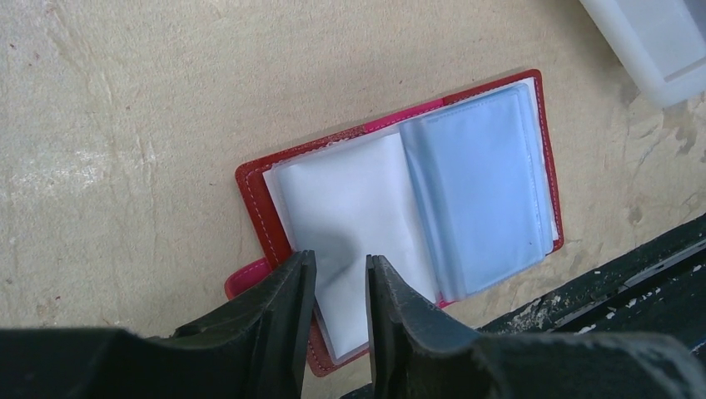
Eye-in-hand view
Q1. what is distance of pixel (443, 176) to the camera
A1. 168 millimetres

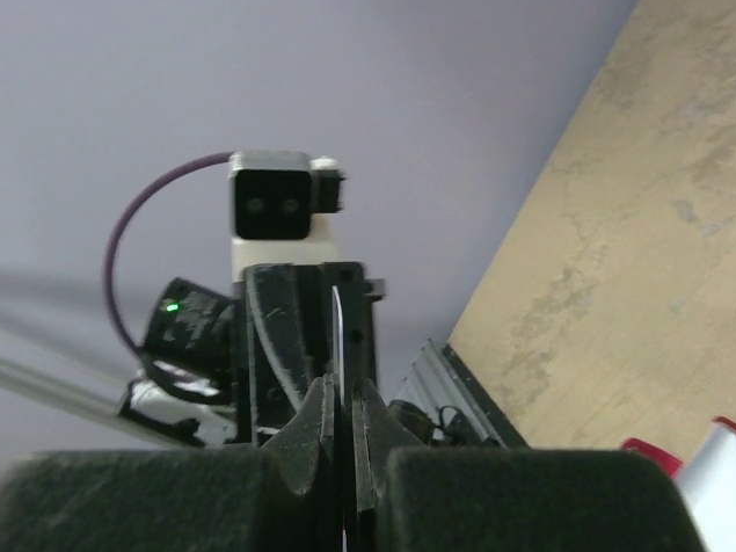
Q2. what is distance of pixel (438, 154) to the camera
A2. 712 millimetres

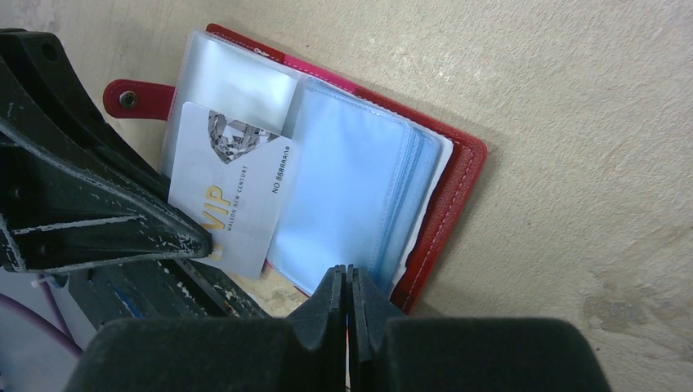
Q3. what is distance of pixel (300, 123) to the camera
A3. 155 millimetres

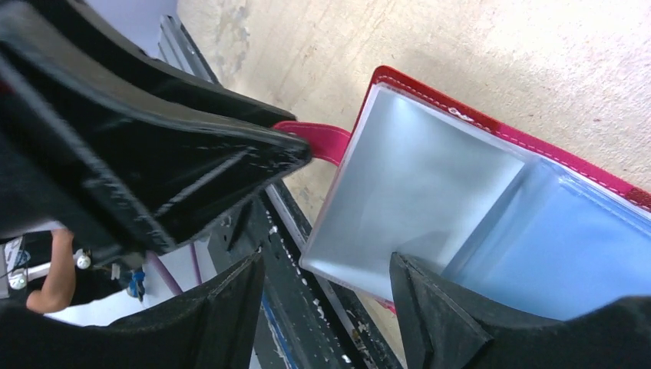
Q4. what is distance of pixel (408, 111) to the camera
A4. 125 millimetres

